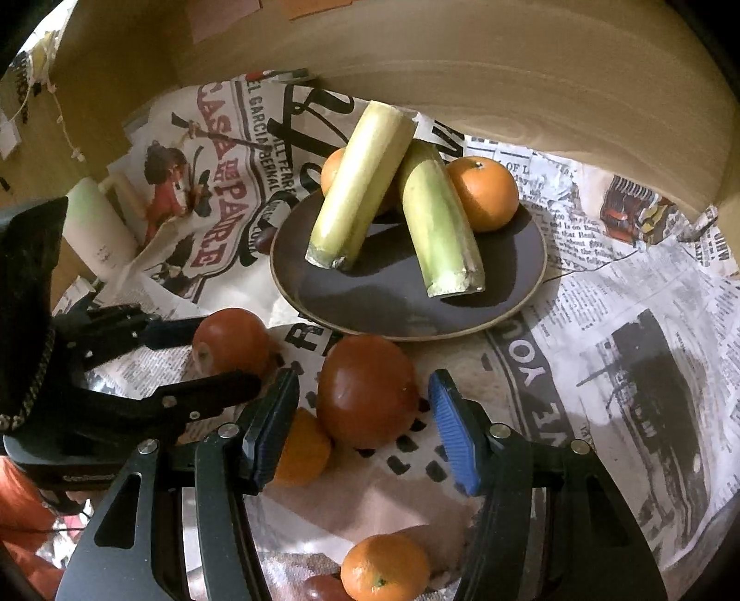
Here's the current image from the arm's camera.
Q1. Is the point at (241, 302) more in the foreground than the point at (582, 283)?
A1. No

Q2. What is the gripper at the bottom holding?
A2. It doesn't seem to be holding anything yet, though a round red fruit like a tomato is between its fingers.

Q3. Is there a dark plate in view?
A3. Yes, there is.

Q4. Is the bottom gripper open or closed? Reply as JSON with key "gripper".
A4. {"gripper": "open"}

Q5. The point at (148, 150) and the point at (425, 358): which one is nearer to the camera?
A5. The point at (425, 358) is closer.

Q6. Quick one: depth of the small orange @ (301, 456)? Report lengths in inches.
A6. Depth: 4.0 in.

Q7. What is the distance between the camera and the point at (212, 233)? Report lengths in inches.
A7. It's 10.4 in away.

